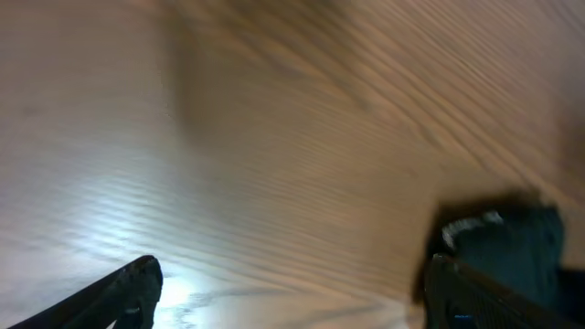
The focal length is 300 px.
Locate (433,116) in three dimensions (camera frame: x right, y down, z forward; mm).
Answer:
(143, -50, 305)

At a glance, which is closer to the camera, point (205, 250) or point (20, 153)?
point (20, 153)

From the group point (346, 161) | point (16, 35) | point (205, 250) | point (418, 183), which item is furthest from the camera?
point (418, 183)

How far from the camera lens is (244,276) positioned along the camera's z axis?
0.259m

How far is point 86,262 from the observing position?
8.42 inches

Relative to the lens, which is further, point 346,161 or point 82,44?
point 346,161

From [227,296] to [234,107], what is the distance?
0.531 ft

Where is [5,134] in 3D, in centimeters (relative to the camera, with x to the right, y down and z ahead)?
(-18.3, -1.9, 18.6)

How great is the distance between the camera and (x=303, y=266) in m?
0.279

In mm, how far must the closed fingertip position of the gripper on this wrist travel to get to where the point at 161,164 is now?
164

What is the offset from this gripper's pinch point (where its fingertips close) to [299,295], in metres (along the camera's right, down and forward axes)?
(0.005, 0.091, 0.187)

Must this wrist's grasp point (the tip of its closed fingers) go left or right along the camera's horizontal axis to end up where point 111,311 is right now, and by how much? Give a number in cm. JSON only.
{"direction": "left", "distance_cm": 4.3}

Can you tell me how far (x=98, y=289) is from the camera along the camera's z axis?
6.8 centimetres

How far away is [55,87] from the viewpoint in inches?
7.52

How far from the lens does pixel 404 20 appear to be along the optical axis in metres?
0.275

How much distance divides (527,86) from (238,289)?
1.292ft

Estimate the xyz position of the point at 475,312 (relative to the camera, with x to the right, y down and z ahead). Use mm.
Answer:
(43, 35, 71)

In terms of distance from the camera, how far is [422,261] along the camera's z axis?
0.333 m

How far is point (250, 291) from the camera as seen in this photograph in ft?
0.866

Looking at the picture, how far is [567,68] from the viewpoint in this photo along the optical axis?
0.368m

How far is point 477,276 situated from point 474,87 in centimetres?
30.3

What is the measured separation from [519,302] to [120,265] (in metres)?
0.245

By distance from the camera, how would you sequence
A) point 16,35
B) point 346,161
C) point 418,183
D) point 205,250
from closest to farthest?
point 16,35 → point 205,250 → point 346,161 → point 418,183

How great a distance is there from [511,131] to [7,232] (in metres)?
0.482

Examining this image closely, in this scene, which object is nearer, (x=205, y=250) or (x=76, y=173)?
(x=76, y=173)

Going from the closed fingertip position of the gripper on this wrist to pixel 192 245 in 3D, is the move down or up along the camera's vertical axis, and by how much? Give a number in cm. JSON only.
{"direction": "down", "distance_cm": 3.1}

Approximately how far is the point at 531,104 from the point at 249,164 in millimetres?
350
